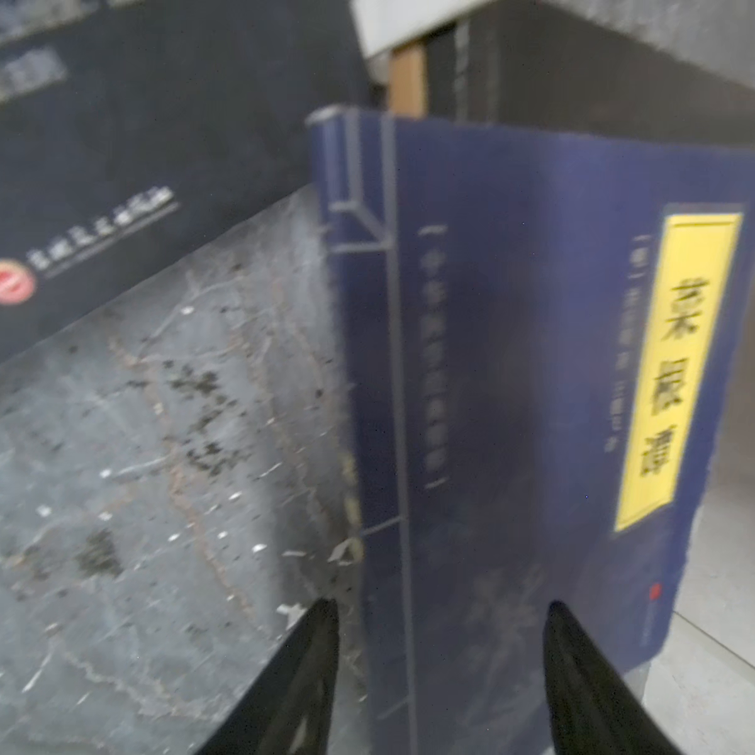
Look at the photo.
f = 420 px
**How far is the navy book seen at (541, 263) from where the fingertips are (millimeters)? No need to be exact. Just the number.**
77

**Is the dark-covered book seen at (80, 134) to the gripper's left or to its right?**
left

**Work out whether, in its camera frame, the gripper shifts up or down to point straight at the dark-covered book seen at (80, 134).**
up

